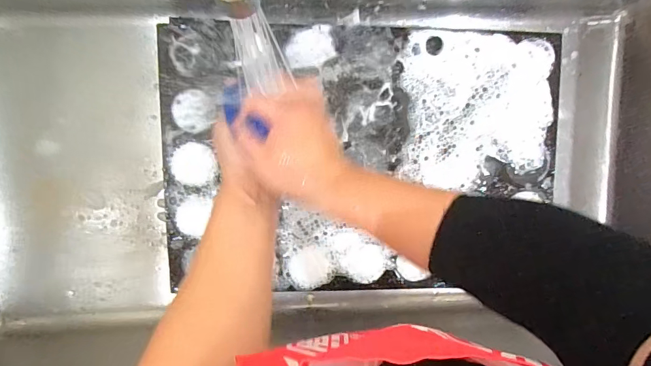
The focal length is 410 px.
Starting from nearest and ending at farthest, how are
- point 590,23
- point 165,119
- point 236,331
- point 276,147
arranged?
point 236,331 → point 276,147 → point 165,119 → point 590,23

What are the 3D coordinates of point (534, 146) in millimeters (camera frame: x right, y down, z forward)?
(319, -55, 626)

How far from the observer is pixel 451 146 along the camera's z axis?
61.8 centimetres

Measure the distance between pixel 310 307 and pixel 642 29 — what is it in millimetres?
688

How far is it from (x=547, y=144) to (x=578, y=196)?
0.501ft

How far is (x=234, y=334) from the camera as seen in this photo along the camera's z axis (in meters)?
0.31

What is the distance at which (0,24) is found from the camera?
621 mm

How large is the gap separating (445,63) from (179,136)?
1.321 ft

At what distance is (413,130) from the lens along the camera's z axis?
61.5 centimetres

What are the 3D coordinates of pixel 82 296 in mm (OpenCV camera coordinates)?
(-399, 186, 671)

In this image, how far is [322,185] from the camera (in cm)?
33.7

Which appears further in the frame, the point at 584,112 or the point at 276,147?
the point at 584,112

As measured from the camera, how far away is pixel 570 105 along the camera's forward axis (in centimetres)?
70.3

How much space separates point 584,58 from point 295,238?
22.19 inches

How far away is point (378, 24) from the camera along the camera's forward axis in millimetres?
592

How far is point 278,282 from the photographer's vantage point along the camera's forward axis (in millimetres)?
625

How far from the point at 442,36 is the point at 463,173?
205 mm

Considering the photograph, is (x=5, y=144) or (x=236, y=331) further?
(x=5, y=144)

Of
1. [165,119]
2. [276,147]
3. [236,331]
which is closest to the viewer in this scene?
[236,331]

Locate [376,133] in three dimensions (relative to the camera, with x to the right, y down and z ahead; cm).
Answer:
(7.6, -7.4, 60.7)

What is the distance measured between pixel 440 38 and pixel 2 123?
68.3 cm

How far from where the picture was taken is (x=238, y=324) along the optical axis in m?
0.32
